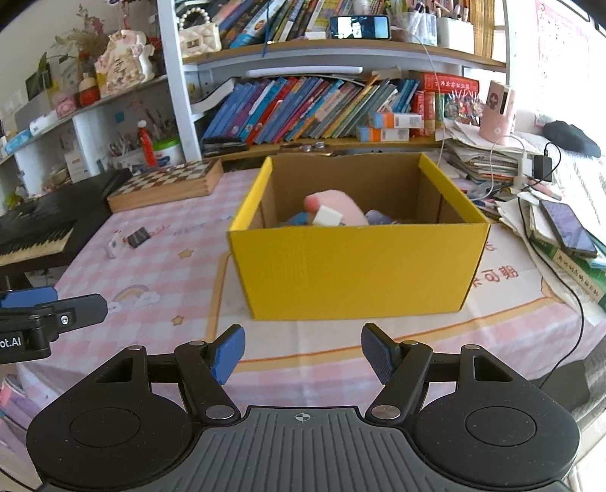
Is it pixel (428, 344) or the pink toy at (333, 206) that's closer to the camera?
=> Pixel (428, 344)
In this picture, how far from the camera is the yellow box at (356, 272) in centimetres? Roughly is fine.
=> About 26 centimetres
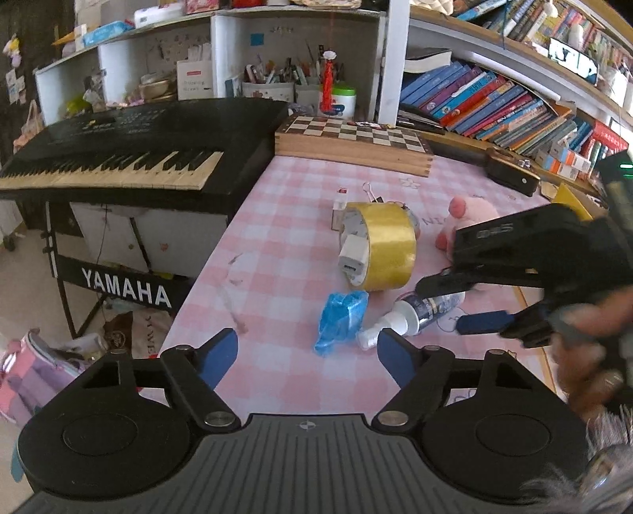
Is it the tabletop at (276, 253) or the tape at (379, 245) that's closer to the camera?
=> The tape
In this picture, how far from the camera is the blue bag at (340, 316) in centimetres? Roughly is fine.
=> About 23 centimetres
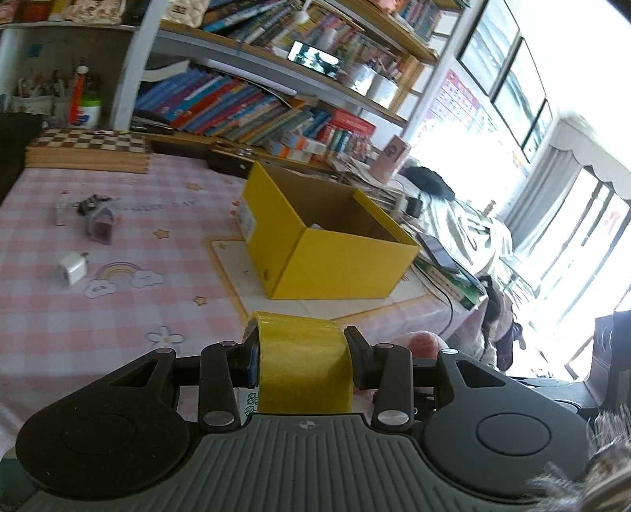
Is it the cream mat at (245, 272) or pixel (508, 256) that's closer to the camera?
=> The cream mat at (245, 272)
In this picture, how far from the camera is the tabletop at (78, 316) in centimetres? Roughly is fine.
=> About 23 centimetres
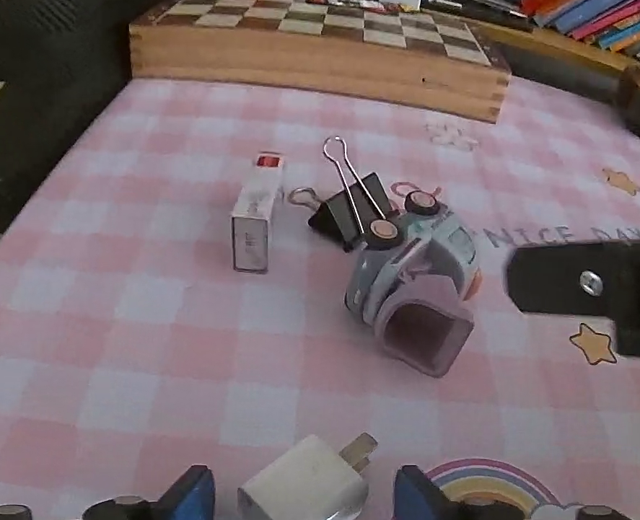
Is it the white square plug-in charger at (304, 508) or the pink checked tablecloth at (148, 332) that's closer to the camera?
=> The white square plug-in charger
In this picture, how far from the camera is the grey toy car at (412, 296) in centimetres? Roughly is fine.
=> About 19 centimetres
